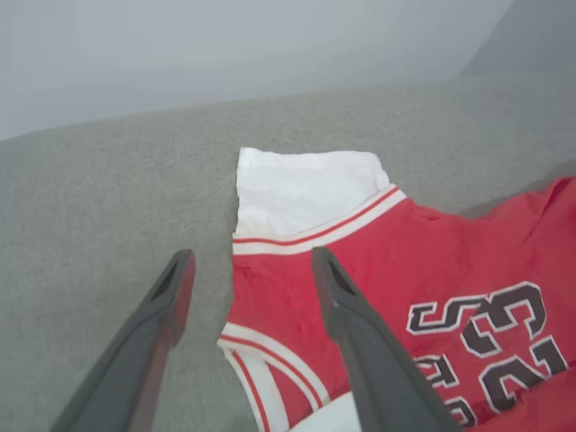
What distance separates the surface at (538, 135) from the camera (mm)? In this image, the depth of the surface at (538, 135) is roughly 368 mm.
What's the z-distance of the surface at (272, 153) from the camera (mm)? The camera's distance to the surface at (272, 153) comes out to 298 mm.
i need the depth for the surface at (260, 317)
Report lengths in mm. Along the camera's viewing axis, the surface at (260, 317) is 221 mm out.
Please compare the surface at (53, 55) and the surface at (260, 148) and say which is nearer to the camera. From the camera's viewpoint, the closer of the surface at (53, 55) and the surface at (260, 148) is the surface at (260, 148).
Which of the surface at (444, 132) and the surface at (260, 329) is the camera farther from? In terms of distance to the camera, between the surface at (444, 132) and the surface at (260, 329) the larger belongs to the surface at (444, 132).
